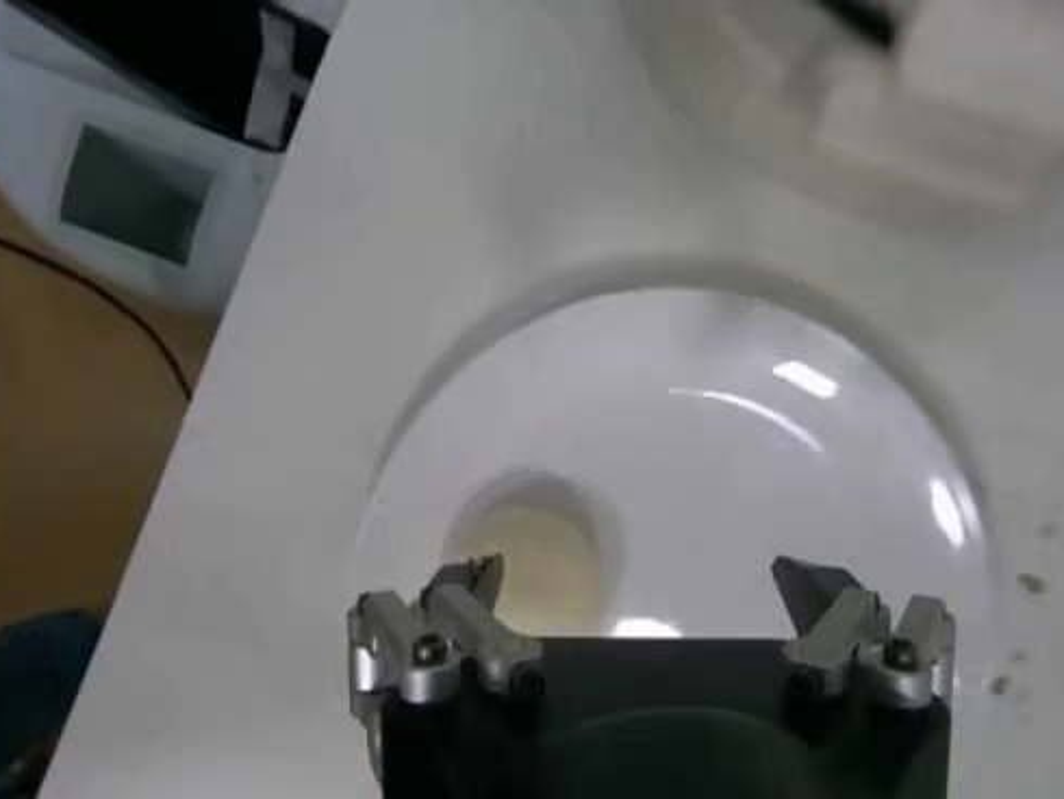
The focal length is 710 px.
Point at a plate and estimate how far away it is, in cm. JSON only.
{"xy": [776, 437], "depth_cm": 36.9}
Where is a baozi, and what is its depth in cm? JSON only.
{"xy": [528, 559], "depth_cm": 35.8}
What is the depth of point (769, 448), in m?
0.37
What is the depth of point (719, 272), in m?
0.38
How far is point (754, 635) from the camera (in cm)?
37.0
